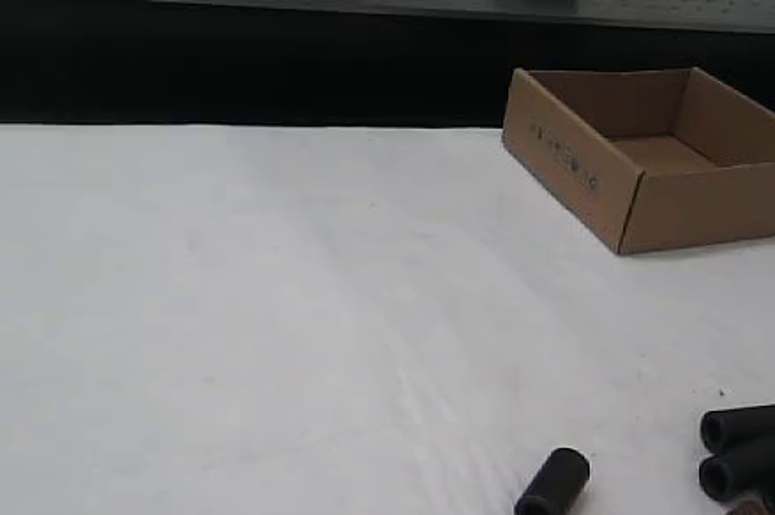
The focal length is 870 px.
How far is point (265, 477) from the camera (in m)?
0.31
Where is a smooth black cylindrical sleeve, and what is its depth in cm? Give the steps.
Pixel: (556, 485)
Edge pixels: (534, 479), (572, 505)
Size in pixels = sqrt((572 - 534)^2 + (505 - 479)^2) = 46 px
Real size ≈ 1.6 cm
Depth = focal length * real size / size in pixels = 870 * 1.6 / 46 = 30.3 cm
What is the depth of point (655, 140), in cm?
62.3
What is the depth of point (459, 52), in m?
0.62
